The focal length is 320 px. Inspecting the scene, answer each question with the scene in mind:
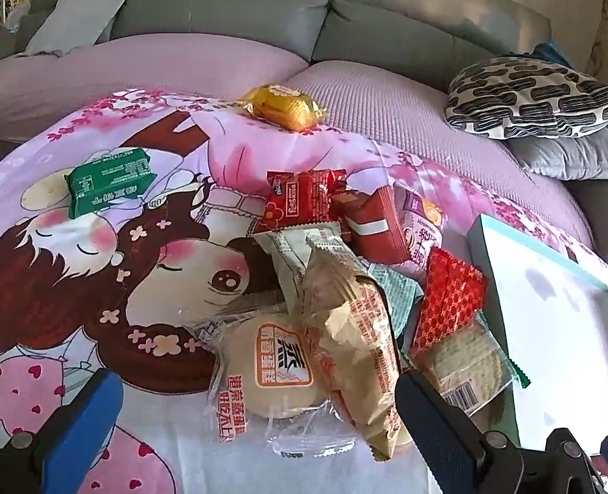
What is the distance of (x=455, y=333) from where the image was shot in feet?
0.592

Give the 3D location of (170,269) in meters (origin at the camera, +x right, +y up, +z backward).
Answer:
(-0.094, -0.015, -0.213)

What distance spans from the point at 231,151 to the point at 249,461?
0.282 metres

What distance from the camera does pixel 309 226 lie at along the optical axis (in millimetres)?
229

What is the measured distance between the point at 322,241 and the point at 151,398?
0.465ft

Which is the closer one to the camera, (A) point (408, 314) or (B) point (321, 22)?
(A) point (408, 314)

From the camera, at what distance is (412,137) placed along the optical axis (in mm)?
474

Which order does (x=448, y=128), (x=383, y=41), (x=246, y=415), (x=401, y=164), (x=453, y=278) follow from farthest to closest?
(x=383, y=41), (x=448, y=128), (x=401, y=164), (x=453, y=278), (x=246, y=415)

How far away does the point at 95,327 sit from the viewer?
0.546ft

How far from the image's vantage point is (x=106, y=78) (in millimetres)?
518

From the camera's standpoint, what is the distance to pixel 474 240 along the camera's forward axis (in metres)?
0.292

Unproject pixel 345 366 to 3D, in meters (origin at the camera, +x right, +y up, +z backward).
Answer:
(0.019, -0.050, -0.130)

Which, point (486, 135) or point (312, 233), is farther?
point (486, 135)

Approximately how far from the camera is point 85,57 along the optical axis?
0.613 meters

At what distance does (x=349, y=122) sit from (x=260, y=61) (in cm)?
38.5

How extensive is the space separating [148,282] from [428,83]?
95.8 cm

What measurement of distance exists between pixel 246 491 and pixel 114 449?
0.241 feet

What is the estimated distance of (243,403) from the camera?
0.411 ft

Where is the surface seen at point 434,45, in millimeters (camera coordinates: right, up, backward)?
(419, 621, -784)

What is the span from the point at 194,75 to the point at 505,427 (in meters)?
0.689

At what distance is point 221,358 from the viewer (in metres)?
0.151

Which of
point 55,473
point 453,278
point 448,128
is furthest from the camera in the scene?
point 448,128

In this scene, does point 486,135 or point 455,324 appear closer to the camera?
point 455,324
